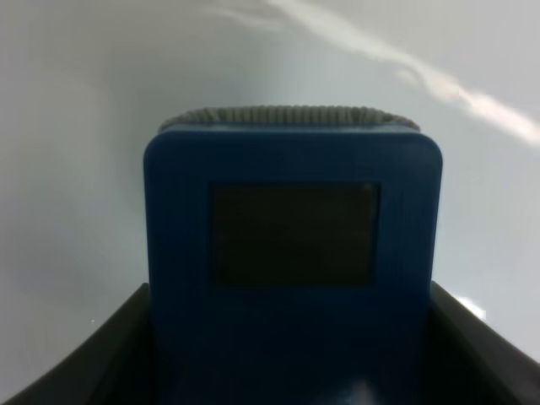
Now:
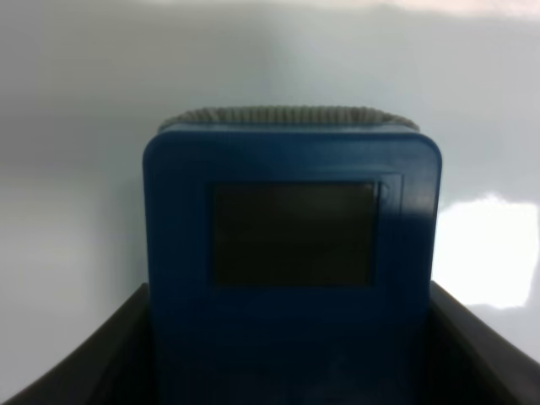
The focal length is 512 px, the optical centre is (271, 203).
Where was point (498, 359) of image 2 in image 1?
on the gripper
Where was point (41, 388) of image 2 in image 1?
on the gripper
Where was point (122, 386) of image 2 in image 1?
on the gripper
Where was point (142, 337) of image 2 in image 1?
on the gripper
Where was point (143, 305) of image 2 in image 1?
on the gripper
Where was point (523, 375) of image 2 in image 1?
on the gripper
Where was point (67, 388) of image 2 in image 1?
on the gripper
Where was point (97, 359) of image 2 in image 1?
on the gripper
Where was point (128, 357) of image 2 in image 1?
on the gripper
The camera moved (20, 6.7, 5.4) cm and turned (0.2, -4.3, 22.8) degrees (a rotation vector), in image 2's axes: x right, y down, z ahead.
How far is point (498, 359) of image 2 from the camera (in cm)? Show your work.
Same point in image 1: it moves with the camera, so can't triangulate
Estimated depth ≈ 9.2 cm
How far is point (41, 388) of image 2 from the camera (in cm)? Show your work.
Same point in image 1: it moves with the camera, so can't triangulate
Estimated depth ≈ 7.8 cm
